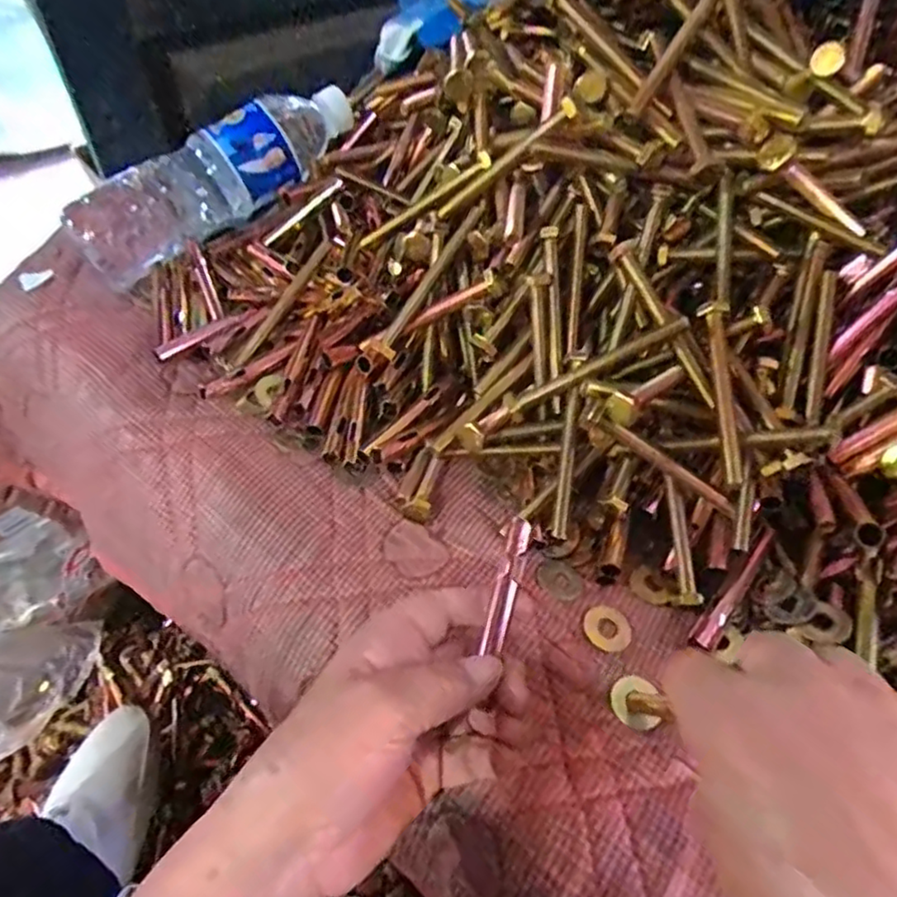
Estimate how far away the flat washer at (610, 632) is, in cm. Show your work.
Edge pixels: (582, 629), (632, 629)
Physical size ≈ 2.5 cm
Apparent size = 632 - 582 = 50 px
Focal length ≈ 640 px
Distance from the camera = focal length · physical size / apparent size = 640 · 2.5 / 50 = 32.0 cm
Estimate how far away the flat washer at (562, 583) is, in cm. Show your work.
Edge pixels: (538, 564), (580, 595)
Physical size ≈ 2.8 cm
Apparent size = √((580 - 538)² + (595 - 564)²) = 52 px
Distance from the camera = focal length · physical size / apparent size = 640 · 2.8 / 52 = 34.5 cm
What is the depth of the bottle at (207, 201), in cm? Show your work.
Edge pixels: (82, 253), (348, 100)
Physical size ≈ 23.2 cm
Apparent size = √((348 - 82)² + (253 - 100)²) = 307 px
Distance from the camera = focal length · physical size / apparent size = 640 · 23.2 / 307 = 48.4 cm
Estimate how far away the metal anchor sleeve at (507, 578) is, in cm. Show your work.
Edge pixels: (524, 519), (488, 655)
Physical size ≈ 6.3 cm
Apparent size = √((524 - 488)² + (655 - 519)²) = 141 px
Distance from the camera = focal length · physical size / apparent size = 640 · 6.3 / 141 = 28.6 cm
